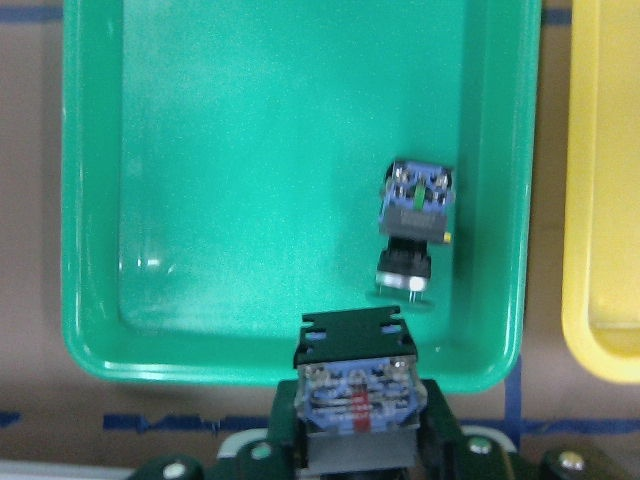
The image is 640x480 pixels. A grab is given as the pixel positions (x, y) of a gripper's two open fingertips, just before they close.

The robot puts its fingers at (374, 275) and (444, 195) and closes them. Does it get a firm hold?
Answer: No

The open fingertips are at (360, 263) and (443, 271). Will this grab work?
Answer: Yes

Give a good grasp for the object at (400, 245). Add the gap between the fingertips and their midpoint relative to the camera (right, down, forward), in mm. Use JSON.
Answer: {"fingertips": [[357, 227], [461, 243]], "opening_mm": 60, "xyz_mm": [50, -2, 266]}

